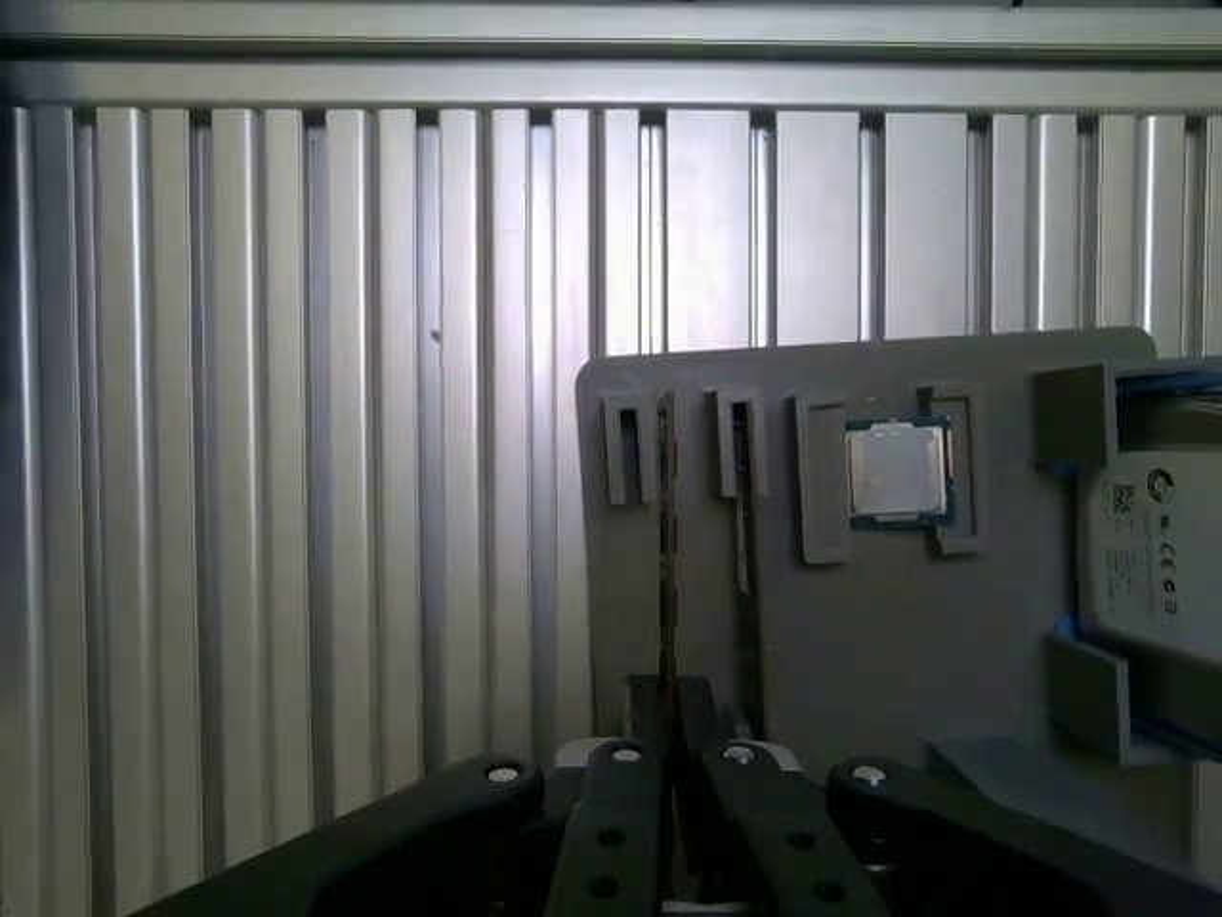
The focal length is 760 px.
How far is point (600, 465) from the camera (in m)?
0.26
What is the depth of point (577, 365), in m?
0.26
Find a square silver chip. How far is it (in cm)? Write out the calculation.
Position in the image: (898, 457)
Edges: (897, 421), (897, 522)
Apparent size = 522 - 421 = 101 px
Actual size ≈ 3.4 cm
Depth = focal length × actual size / apparent size = 760 × 3.4 / 101 = 25.6 cm
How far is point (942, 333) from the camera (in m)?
0.27
